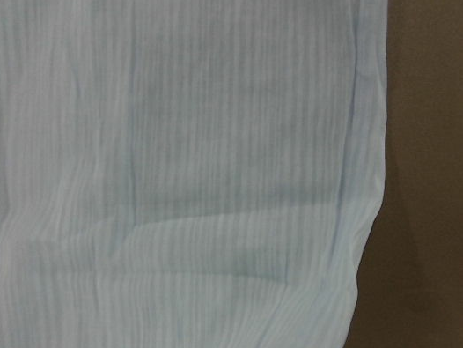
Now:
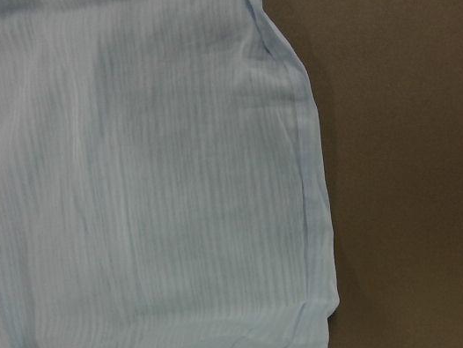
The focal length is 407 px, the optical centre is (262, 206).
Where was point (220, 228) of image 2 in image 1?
[243, 104]
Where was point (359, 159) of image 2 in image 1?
[427, 32]
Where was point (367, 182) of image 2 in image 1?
[434, 61]
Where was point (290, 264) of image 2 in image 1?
[325, 154]
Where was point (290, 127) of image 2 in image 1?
out of view
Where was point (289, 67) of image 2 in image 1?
out of view
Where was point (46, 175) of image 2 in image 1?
[36, 25]
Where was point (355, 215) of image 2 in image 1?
[414, 100]
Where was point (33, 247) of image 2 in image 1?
[6, 110]
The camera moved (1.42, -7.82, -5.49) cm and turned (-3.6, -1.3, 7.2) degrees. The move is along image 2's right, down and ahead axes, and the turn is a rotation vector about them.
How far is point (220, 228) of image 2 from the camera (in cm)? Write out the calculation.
Match in image 1: (243, 104)
Lens distortion: small
With the camera's turn undone = (243, 104) rotated by (3.6, 1.3, -7.2) degrees = (238, 79)
Disparity in y = 79 - 228 = -149 px
Pixels from centre = 79 - 206 = -127 px
Depth = (focal length * move down - pixels from centre * move ahead) / disparity = (407 * (-7.82) - (-127) * (-5.49)) / (-149) = (-3182.74 - 697.23) / (-149) = -3879.97 / (-149) = 26.0 cm
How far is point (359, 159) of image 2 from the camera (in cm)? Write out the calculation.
Match in image 1: (427, 32)
Lens distortion: small
With the camera's turn undone = (427, 32) rotated by (3.6, 1.3, -7.2) degrees = (417, -22)
Disparity in y = -22 - 159 = -181 px
Pixels from centre = -22 - 206 = -228 px
Depth = (focal length * move down - pixels from centre * move ahead) / disparity = (407 * (-7.82) - (-228) * (-5.49)) / (-181) = (-3182.74 - 1251.72) / (-181) = -4434.46 / (-181) = 24.5 cm
